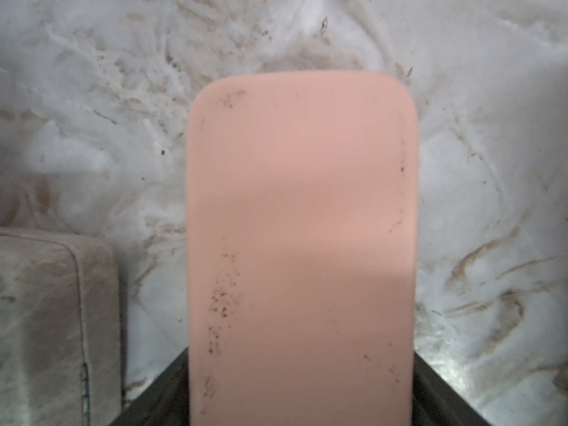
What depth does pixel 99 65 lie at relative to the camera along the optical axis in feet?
0.363

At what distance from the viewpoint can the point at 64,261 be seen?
9.2 centimetres

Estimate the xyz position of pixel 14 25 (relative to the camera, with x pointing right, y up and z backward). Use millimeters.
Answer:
(-122, 80, -118)

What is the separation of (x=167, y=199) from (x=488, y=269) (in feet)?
0.431

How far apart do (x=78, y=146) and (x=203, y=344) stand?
10.4 cm

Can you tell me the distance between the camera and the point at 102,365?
10.2 cm

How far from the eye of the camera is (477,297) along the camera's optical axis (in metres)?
0.086

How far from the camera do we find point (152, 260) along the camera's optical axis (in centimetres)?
10.8

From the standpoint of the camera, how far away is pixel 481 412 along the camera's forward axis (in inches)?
3.38

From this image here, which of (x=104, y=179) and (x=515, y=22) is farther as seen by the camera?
(x=104, y=179)

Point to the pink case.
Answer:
(300, 220)

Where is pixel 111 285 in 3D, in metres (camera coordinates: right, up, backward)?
(-0.075, -0.030, -0.107)

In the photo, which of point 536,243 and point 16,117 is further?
point 16,117

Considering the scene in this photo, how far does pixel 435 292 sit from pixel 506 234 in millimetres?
32

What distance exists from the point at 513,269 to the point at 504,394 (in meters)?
0.045

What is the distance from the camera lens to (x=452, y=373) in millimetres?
87

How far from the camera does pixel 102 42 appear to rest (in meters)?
0.110
